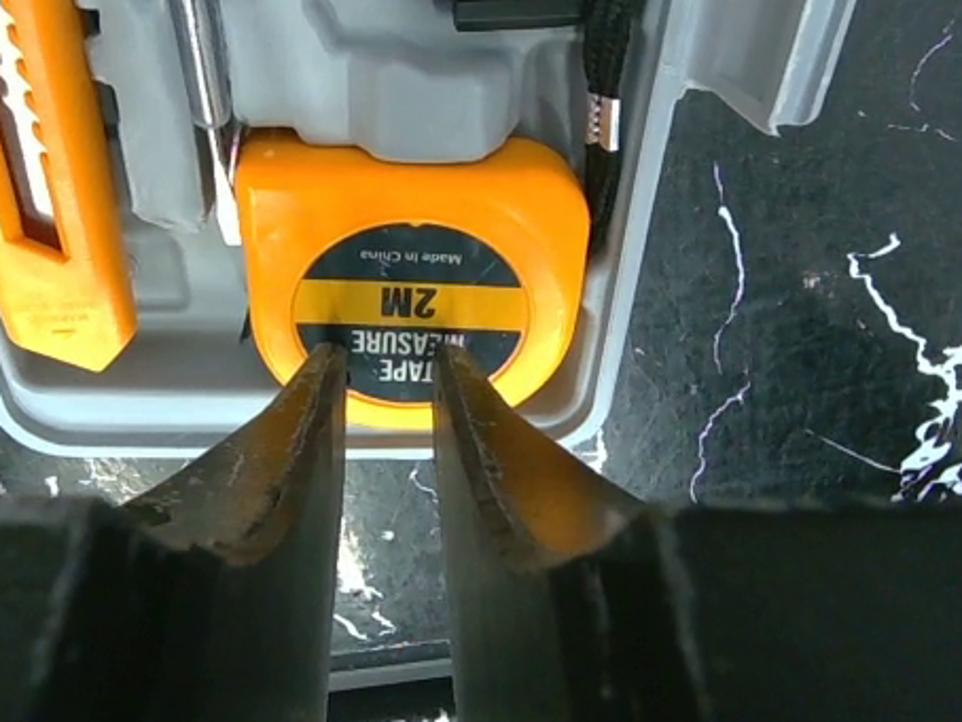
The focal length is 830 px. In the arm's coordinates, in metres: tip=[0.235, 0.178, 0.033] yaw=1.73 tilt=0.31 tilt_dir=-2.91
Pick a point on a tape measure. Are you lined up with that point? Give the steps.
Tape measure: pixel (384, 259)
Going straight down, the gripper lands at: (390, 366)
Error right in the image ≈ -0.001 m
Error up in the image ≈ 0.021 m
Image right, in the arm's axes = (cos(yaw), sin(yaw)) = (cos(1.73), sin(1.73)) = (-0.159, 0.987)
Image up, in the arm's axes = (-sin(yaw), cos(yaw)) = (-0.987, -0.159)
Move = error right × image right + error up × image up = -0.001 × (-0.159, 0.987) + 0.021 × (-0.987, -0.159) = (-0.021, -0.004) m
Target = tip + move = (0.235, 0.178) + (-0.021, -0.004) = (0.214, 0.174) m
Length of the move = √((-0.021)² + (-0.004)²) = 0.021 m
Lined up (within 0.02 m)? 0.021 ≥ 0.02, so no
